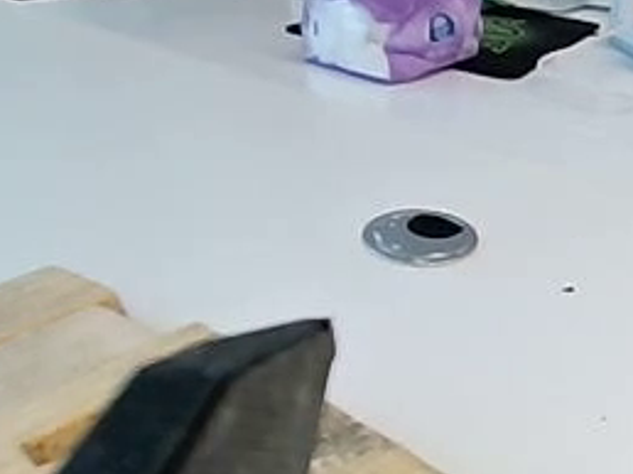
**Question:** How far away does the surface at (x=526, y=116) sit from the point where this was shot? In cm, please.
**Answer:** 55.8 centimeters

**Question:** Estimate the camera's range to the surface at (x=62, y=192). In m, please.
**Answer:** 0.435 meters

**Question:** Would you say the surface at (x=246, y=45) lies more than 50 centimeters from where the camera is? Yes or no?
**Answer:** Yes

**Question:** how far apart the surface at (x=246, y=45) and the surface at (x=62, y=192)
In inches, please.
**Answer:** 12.8 inches

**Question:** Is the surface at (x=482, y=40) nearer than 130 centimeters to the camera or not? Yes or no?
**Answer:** Yes

